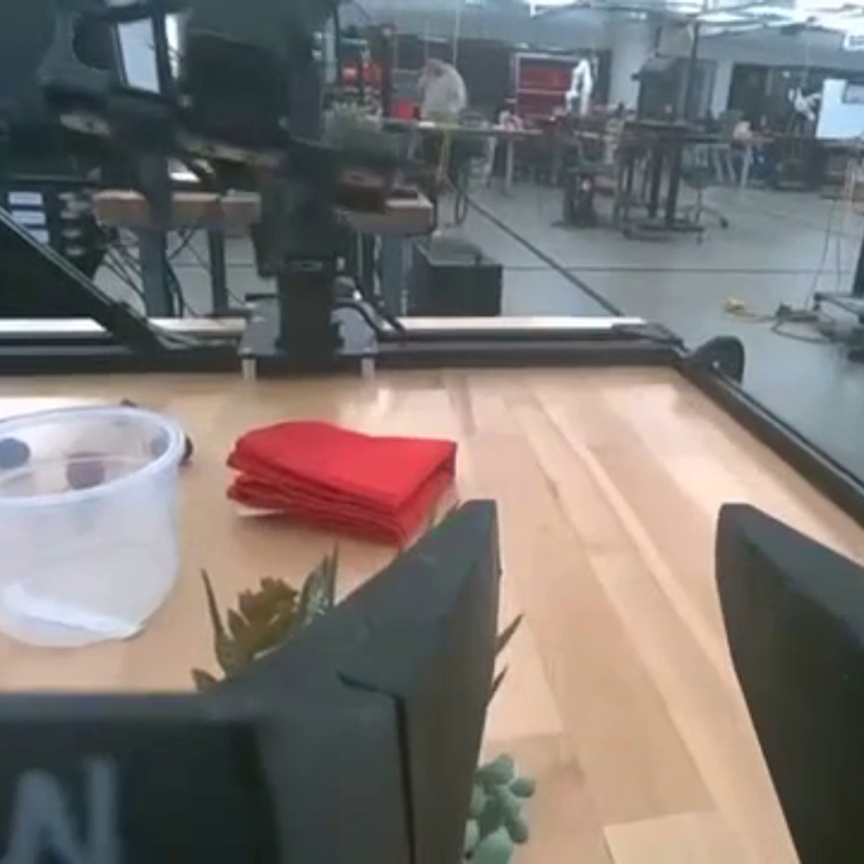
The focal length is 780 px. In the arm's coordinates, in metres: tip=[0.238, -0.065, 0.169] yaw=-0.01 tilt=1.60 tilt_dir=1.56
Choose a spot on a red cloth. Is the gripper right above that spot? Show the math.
Red cloth: pixel (358, 483)
Going straight down, the gripper lands: below the picture
Gap right in the picture ≈ -0.107 m
Gap up in the picture ≈ 0.347 m
Picture right, in the arm's axes = (cos(yaw), sin(yaw)) = (cos(-0.01), sin(-0.01)) = (1.000, -0.010)
Picture up, in the arm's axes = (-sin(yaw), cos(yaw)) = (0.010, 1.000)
Move = gap right × picture right + gap up × picture up = -0.107 × (1.000, -0.010) + 0.347 × (0.010, 1.000) = (-0.104, 0.348) m
New position = tip + move = (0.238, -0.065) + (-0.104, 0.348) = (0.134, 0.283) m
Distance to move = √((-0.104)² + 0.348²) = 0.363 m
Lined up (within 0.02 m)? 0.363 ≥ 0.02, so no
